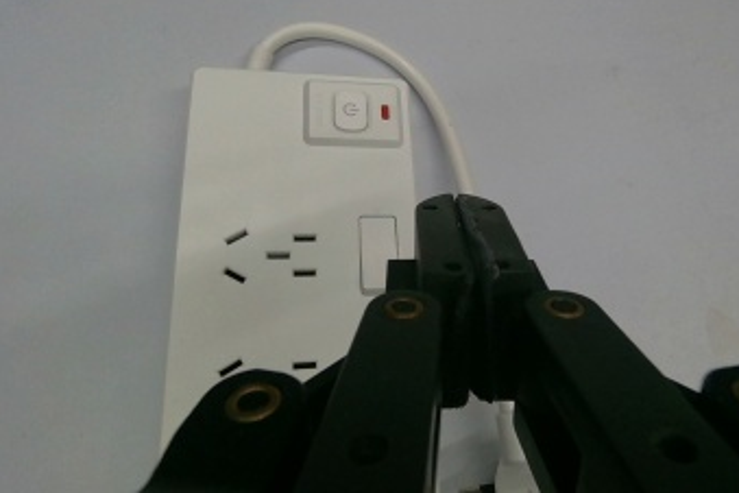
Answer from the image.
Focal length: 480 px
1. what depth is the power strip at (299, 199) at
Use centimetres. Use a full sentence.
The power strip at (299, 199) appears at a camera distance of 17.4 centimetres.
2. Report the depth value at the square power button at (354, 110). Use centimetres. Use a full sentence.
Along the camera's viewing axis, the square power button at (354, 110) is 18.8 centimetres out.
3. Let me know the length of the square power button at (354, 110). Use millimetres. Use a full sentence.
The span of the square power button at (354, 110) along its longest direction is 38 millimetres.
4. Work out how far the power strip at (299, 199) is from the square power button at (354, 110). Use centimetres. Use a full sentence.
Between the power strip at (299, 199) and the square power button at (354, 110), the distance is 4.3 centimetres.
